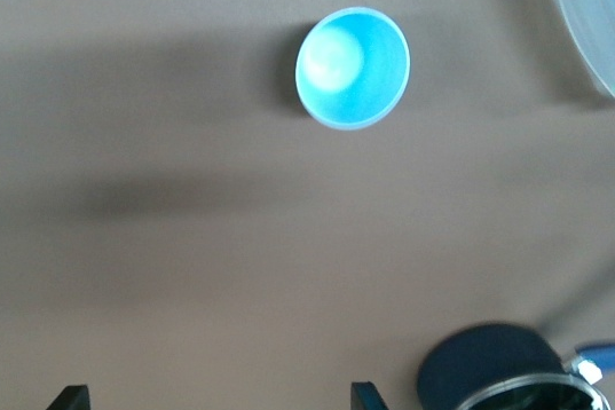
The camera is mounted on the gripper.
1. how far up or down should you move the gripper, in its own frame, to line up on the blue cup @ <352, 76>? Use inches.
For the arm to point straight at the blue cup @ <352, 76>, its up/down shift in the end effector's frame is 6.2 inches up.
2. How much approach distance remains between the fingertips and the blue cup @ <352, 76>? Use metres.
The remaining forward travel before the fingers are even with the blue cup @ <352, 76> is 0.210 metres.
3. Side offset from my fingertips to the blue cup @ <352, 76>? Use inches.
Compared with the fingertips, the blue cup @ <352, 76> sits off to the side by 3.7 inches to the right.
